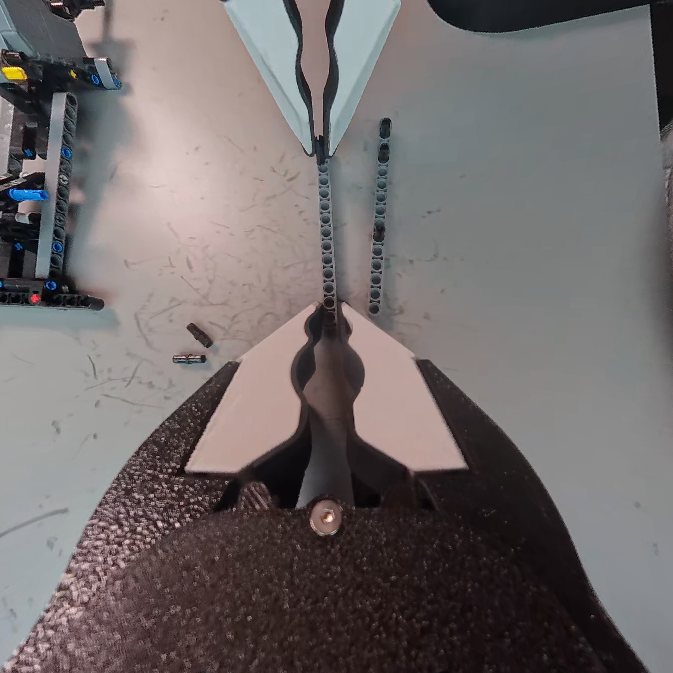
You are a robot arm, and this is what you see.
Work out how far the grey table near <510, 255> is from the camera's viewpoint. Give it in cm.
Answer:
15.4 cm
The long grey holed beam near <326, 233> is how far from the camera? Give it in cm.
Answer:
16.1 cm
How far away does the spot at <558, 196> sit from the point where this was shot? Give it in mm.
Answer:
158 mm
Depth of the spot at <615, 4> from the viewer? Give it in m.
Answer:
0.172 m
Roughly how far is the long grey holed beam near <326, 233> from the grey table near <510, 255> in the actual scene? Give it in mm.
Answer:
101 mm
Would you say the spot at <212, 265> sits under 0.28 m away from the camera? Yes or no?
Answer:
Yes
